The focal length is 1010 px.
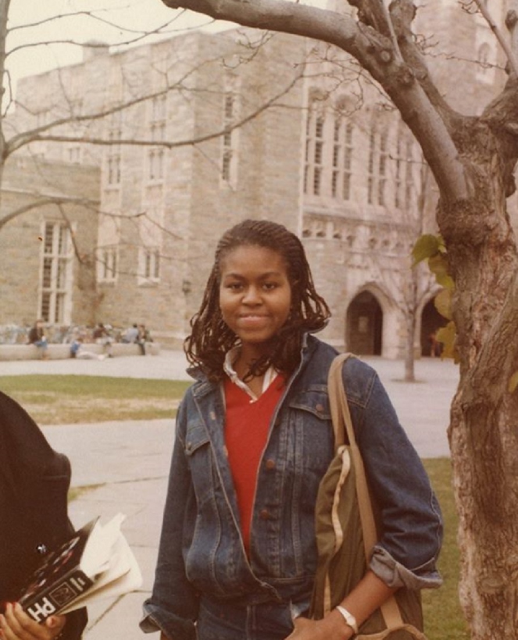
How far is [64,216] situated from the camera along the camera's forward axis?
10.7 meters

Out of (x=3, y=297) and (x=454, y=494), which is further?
(x=3, y=297)

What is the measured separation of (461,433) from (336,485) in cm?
173

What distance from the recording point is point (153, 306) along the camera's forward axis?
3316 centimetres

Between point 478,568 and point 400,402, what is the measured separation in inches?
530

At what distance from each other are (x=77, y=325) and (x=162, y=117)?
25.2 feet

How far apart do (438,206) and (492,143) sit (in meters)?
0.29

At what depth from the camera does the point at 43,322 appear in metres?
32.4

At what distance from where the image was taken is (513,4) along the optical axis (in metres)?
3.61

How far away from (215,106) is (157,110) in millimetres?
3067

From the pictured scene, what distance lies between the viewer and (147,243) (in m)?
36.2

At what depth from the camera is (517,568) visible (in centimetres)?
315

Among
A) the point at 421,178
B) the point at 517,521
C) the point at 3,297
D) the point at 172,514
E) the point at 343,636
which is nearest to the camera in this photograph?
the point at 343,636

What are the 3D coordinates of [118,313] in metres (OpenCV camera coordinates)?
(-4.80, -0.23, 34.59)

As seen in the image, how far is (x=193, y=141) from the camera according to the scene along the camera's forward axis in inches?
325

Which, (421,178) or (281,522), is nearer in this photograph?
(281,522)

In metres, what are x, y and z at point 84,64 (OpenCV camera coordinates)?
(-6.50, -9.51, 37.78)

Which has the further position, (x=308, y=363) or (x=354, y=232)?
(x=354, y=232)

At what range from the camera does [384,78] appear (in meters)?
3.02

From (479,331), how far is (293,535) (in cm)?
164

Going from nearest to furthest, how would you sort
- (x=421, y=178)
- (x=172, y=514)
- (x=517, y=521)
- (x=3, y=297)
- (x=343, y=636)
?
(x=343, y=636), (x=172, y=514), (x=517, y=521), (x=421, y=178), (x=3, y=297)

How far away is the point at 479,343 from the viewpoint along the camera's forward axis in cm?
328

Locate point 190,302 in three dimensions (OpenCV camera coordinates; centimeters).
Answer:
(-219, -57, 3259)
